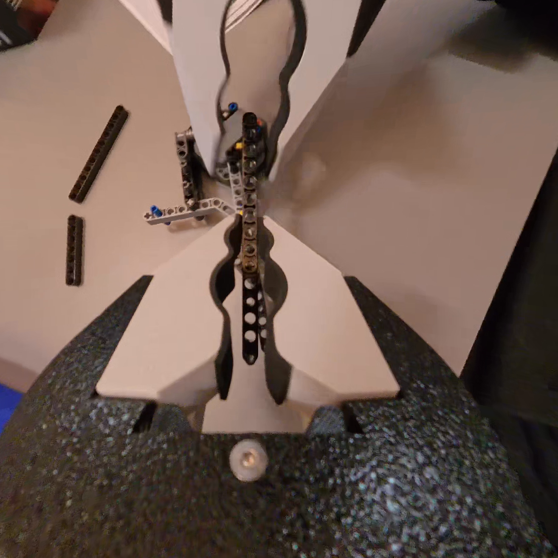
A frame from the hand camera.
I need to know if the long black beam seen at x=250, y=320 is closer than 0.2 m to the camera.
yes

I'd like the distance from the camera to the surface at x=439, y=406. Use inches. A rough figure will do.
3 in

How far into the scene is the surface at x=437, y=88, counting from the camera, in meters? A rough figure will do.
0.24 m

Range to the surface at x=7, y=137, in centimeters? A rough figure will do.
22 cm

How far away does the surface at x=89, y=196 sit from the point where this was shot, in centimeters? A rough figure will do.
22 cm

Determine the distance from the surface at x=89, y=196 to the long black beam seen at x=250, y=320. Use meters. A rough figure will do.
0.18 m

